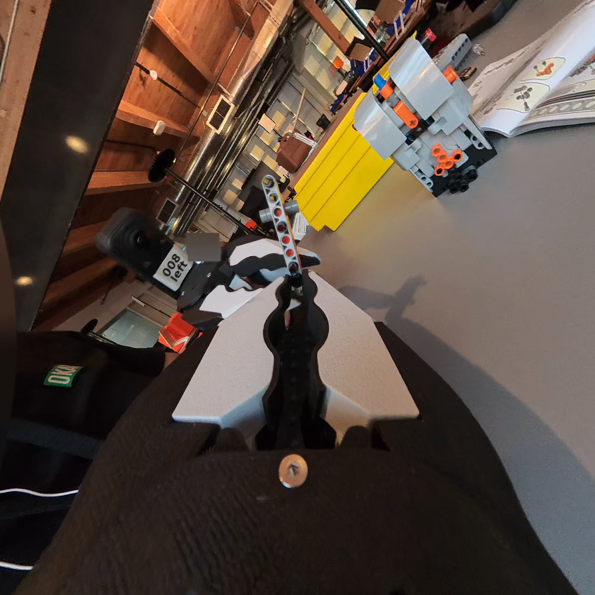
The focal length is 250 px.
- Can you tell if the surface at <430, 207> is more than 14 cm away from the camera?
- Yep.
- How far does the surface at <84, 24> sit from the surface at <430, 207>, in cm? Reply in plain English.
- Between the surface at <430, 207> and the surface at <84, 24>, the distance is 352.4 cm.
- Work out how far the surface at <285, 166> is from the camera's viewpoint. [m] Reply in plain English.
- The z-distance from the camera to the surface at <285, 166> is 2.783 m.
